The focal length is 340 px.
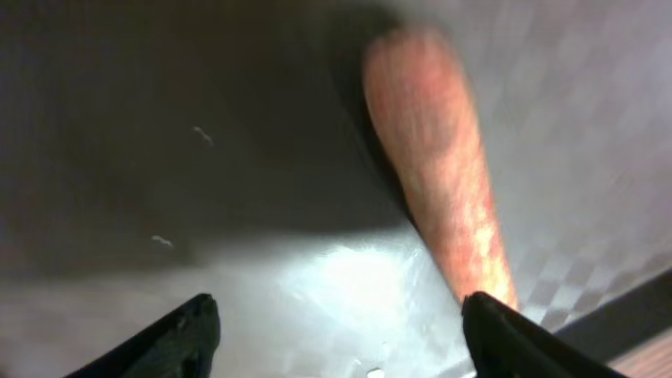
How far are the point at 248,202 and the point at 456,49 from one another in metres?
0.082

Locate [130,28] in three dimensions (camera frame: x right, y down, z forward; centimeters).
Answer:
(-5.6, -4.4, 9.1)

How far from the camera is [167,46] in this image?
0.094 metres

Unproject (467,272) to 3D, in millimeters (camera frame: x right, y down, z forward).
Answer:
(41, 26, 107)

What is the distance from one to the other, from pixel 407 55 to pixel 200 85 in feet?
0.193

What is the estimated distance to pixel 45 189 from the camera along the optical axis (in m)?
0.099

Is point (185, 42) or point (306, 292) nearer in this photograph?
point (185, 42)

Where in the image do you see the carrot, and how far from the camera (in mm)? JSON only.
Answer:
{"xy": [436, 180], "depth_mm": 92}

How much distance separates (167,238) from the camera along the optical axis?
0.108 metres

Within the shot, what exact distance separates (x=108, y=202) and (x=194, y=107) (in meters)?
0.039

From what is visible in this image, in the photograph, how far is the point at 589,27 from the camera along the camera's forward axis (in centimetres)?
11.3

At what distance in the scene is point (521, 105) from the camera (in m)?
0.117

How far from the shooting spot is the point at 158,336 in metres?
0.069

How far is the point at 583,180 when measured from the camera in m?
0.130

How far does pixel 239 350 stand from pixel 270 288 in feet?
0.091

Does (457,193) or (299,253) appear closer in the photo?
(457,193)

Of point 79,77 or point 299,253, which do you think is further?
point 299,253

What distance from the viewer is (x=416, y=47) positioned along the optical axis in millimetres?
83
